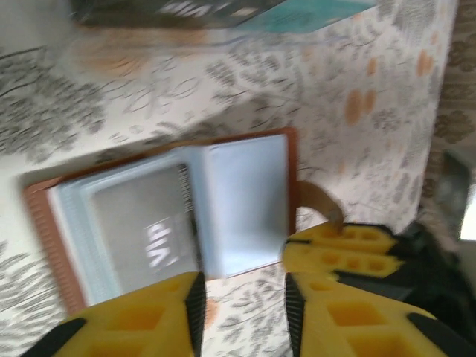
the brown cover seen at (35, 193) distance along gripper axis (centimetres) = 4.3
L/R of the brown cover seen at (35, 193) w.r.t. gripper = left
